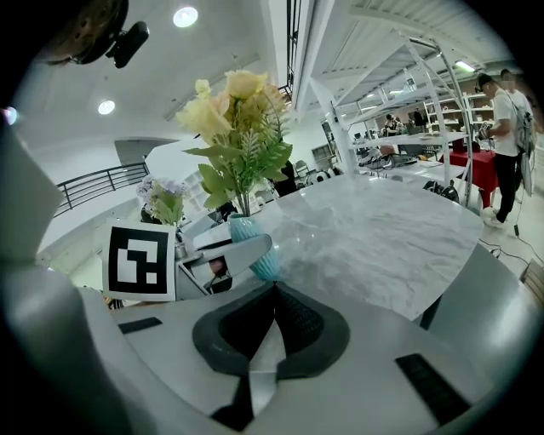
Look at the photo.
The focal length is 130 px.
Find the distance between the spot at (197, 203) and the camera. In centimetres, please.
About 374.6 centimetres.
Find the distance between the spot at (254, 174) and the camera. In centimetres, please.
About 15.3 centimetres.
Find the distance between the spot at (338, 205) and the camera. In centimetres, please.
About 33.8 centimetres.
